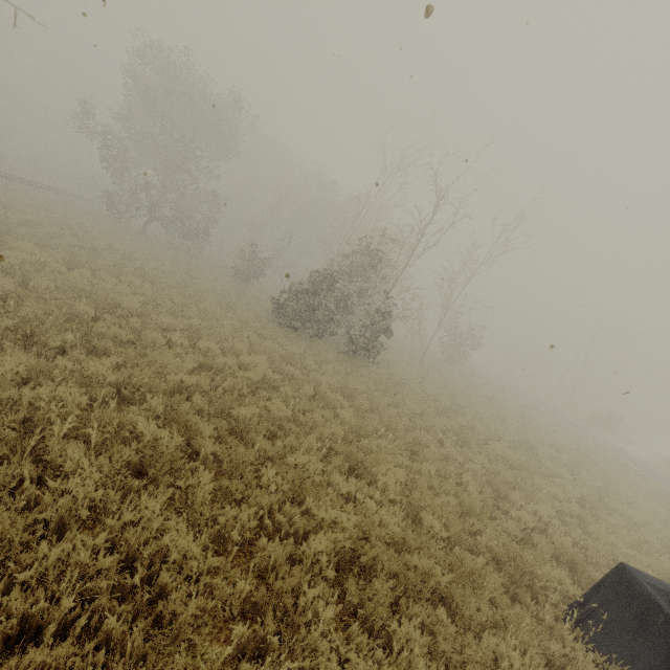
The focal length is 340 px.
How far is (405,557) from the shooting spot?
189 inches

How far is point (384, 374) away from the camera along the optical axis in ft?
55.3

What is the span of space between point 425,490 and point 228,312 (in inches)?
425

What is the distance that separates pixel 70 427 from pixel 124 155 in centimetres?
2969

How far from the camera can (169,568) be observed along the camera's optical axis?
3531mm

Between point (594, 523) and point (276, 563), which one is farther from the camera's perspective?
point (594, 523)

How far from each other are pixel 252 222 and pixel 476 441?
26.3m

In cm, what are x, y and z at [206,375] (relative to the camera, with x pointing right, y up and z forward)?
(-314, -99, 821)

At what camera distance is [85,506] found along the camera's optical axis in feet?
11.4

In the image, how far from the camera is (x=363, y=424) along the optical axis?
9.07 metres

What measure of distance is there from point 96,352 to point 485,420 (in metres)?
15.3

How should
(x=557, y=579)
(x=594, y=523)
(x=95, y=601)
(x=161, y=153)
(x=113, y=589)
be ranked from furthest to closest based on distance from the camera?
1. (x=161, y=153)
2. (x=594, y=523)
3. (x=557, y=579)
4. (x=113, y=589)
5. (x=95, y=601)

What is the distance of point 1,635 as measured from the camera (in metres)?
2.56

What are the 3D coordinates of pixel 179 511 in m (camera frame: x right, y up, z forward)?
(-1.98, -2.25, 4.27)

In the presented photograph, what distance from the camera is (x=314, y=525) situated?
492 cm

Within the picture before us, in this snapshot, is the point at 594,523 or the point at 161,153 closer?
the point at 594,523

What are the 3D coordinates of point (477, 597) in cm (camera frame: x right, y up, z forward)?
(199, -365, 467)

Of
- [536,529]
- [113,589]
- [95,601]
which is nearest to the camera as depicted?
[95,601]

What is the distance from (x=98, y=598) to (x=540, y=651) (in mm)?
5221

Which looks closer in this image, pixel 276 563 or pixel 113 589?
pixel 113 589

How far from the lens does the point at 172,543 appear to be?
3.38m

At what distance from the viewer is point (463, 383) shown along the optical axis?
2405 centimetres
